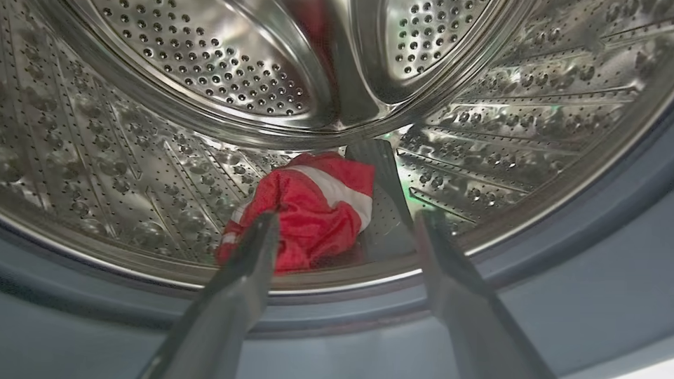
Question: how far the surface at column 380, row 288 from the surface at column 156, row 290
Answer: 5.7 inches

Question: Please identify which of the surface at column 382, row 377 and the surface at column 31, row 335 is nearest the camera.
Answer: the surface at column 31, row 335

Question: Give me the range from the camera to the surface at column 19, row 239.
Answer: 6.3 inches

